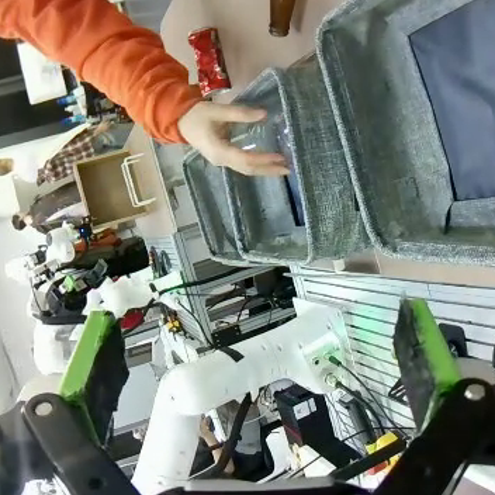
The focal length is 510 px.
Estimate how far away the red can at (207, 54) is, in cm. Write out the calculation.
Actual size ≈ 11.5 cm
Opposite edges: (201, 30), (216, 90)
Size in the image = √((216 − 201)² + (90 − 30)²) = 62 px
Depth = focal length × actual size ÷ size in the image = 510 × 11.5 ÷ 62 = 94.6 cm
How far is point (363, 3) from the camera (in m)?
0.40
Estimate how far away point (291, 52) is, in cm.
67.9
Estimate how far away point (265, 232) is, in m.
0.80
